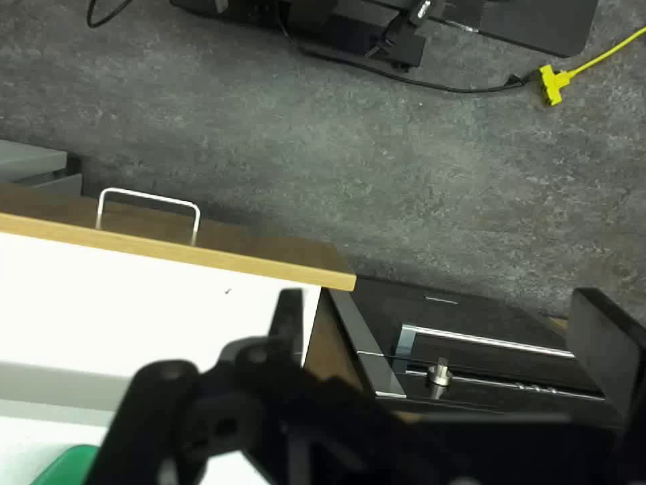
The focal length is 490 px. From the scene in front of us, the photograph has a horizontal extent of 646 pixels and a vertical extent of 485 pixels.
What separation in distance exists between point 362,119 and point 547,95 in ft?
1.740

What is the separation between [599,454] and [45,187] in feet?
3.779

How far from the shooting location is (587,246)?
1501mm

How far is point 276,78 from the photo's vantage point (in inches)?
50.64

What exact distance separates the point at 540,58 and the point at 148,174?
110.4cm

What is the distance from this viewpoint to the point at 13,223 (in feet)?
1.520

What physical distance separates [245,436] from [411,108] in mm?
1323

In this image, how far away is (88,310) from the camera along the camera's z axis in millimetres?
613

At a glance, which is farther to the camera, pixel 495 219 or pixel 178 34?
pixel 495 219

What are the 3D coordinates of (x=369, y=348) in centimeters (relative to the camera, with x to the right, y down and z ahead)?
(7.7, 17.4, 80.9)

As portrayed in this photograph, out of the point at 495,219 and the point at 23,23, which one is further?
the point at 495,219

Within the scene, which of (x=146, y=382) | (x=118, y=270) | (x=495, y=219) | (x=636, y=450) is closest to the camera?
(x=636, y=450)

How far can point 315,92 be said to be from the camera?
4.292 feet

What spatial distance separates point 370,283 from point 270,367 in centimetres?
117.5

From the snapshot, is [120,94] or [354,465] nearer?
[354,465]

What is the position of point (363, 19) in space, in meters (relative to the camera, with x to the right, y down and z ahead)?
(0.101, -0.561, 1.244)

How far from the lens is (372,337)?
861 mm

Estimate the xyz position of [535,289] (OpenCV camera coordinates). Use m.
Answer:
(0.662, 0.148, 1.514)

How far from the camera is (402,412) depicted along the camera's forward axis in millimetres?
679

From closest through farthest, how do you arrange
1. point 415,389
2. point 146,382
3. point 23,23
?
1. point 146,382
2. point 415,389
3. point 23,23

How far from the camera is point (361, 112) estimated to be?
4.379 ft

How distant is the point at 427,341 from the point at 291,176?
0.672 meters

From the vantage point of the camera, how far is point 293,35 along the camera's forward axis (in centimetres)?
123.1
